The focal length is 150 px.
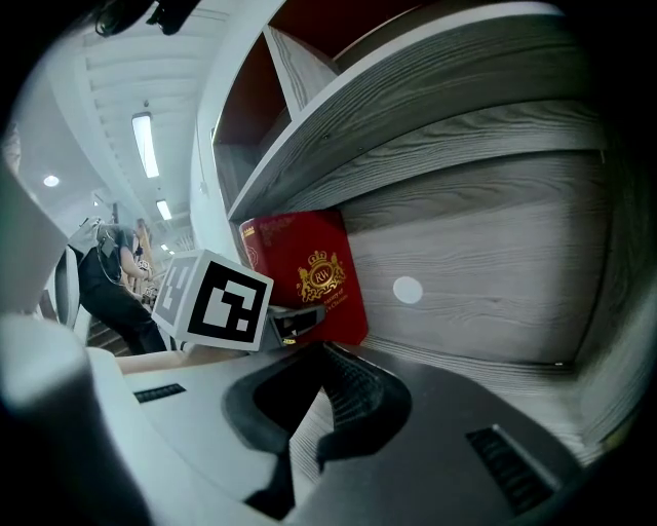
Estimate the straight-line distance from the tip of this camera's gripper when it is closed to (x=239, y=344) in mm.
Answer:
59

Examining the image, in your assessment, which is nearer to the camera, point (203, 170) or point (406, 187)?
point (406, 187)

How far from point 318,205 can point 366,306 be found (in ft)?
0.705

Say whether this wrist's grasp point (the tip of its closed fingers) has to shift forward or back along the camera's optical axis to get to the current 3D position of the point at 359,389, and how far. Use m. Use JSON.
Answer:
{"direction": "back", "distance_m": 0.039}

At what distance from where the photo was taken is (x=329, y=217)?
0.250m

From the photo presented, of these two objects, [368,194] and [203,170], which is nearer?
[368,194]

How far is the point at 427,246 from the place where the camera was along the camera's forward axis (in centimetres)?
19.1

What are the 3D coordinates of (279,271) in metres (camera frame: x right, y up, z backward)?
(-0.058, -0.010, -0.185)

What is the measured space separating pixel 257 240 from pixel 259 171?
8.6 centimetres

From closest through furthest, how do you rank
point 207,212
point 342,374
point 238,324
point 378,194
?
point 342,374
point 238,324
point 378,194
point 207,212

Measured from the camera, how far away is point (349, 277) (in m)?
0.278

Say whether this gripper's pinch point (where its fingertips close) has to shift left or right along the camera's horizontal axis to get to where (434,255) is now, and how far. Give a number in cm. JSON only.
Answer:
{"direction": "right", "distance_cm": 15.4}

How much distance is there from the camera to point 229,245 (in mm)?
890

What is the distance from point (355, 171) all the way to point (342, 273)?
0.163 metres

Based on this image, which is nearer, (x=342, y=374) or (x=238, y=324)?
(x=342, y=374)

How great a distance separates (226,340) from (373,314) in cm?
26.4

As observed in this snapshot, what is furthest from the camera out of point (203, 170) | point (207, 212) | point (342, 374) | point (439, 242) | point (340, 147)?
point (207, 212)

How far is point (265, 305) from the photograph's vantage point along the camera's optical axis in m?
0.126

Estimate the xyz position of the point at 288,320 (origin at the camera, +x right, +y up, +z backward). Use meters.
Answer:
(-0.044, -0.064, -0.167)

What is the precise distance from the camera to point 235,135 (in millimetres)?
280

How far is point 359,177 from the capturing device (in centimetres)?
19.9

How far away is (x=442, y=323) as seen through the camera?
202 mm

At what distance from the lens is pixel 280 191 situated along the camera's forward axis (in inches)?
9.95

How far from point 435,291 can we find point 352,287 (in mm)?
140

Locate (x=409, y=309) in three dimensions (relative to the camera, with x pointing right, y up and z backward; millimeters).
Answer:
(138, -78, -239)

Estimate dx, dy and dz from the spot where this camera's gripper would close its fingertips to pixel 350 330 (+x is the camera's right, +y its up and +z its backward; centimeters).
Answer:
(4.9, -6.9, -16.3)

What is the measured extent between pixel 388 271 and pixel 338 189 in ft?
0.510
